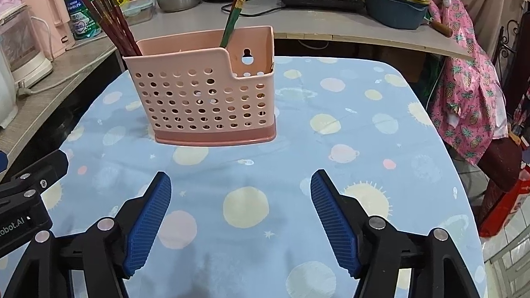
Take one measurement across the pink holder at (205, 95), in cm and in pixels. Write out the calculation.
Actual size ≈ 16.0 cm
Edge pixels: (197, 31), (207, 145)
Size in the image = √((207 − 197)² + (145 − 31)²) = 114 px
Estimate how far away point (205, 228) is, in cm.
24.2
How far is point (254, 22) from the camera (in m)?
0.634
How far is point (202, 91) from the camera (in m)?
0.285
